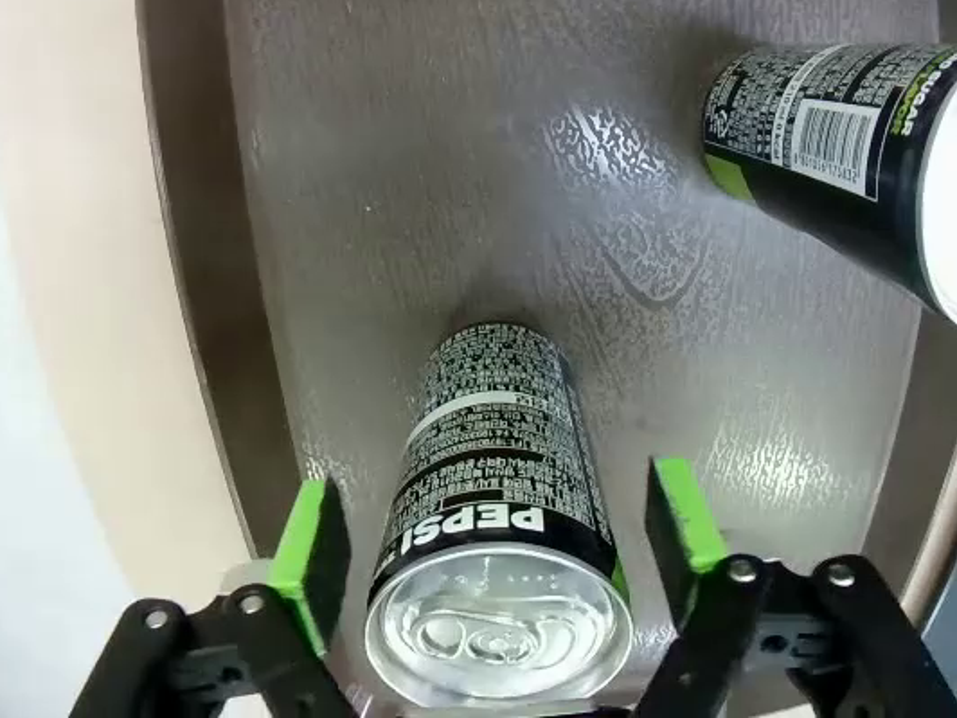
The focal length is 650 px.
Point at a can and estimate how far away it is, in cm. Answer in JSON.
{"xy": [497, 596], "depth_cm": 11.4}
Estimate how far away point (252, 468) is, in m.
0.221
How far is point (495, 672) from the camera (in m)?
0.119
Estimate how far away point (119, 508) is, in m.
0.256
